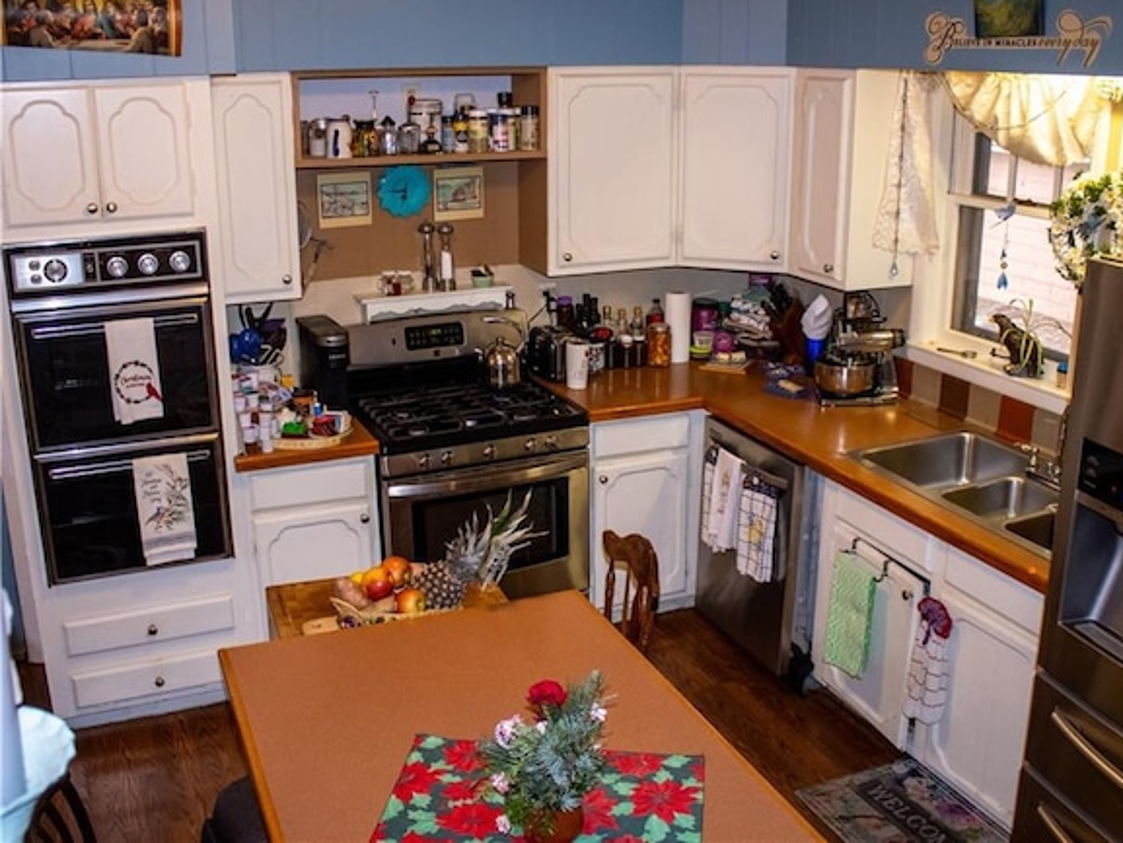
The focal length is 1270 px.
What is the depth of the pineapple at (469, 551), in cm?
287.9
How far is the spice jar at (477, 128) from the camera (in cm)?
460.2
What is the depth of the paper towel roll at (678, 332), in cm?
503.9
